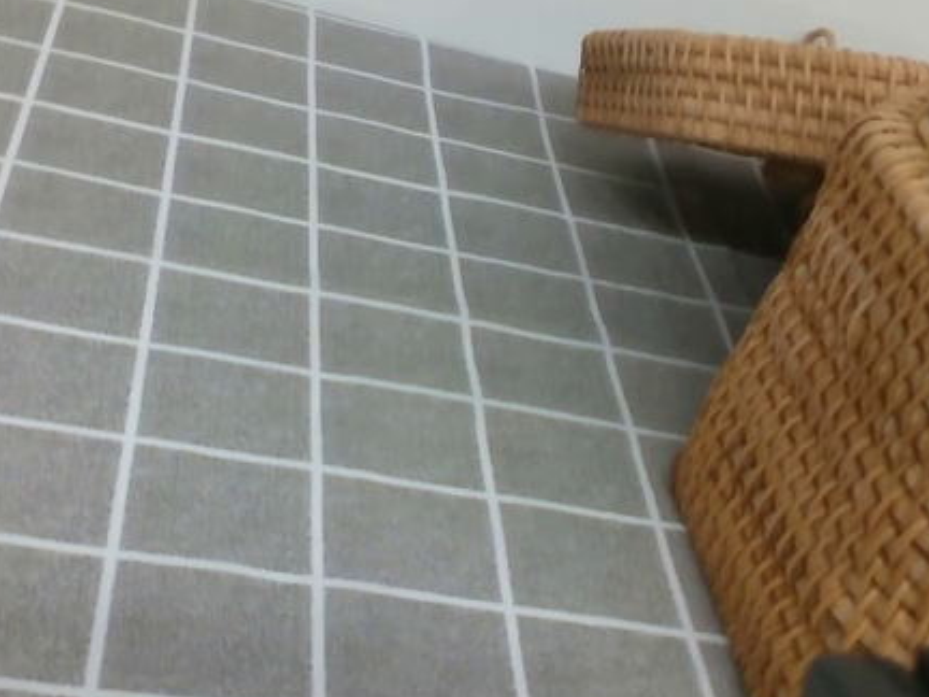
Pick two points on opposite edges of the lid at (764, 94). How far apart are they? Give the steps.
Actual size ≈ 4.6 cm
Endpoints: (756, 155), (773, 40)
Apparent size = √((773 - 756)² + (155 - 40)²) = 116 px
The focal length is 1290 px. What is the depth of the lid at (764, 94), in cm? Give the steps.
Depth = focal length × actual size / apparent size = 1290 × 4.6 / 116 = 51.2 cm
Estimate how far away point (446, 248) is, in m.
0.57
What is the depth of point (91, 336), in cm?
45.0
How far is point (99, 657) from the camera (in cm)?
34.8
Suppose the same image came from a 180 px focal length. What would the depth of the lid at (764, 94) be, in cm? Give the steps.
Depth = focal length × actual size / apparent size = 180 × 4.6 / 116 = 7.1 cm
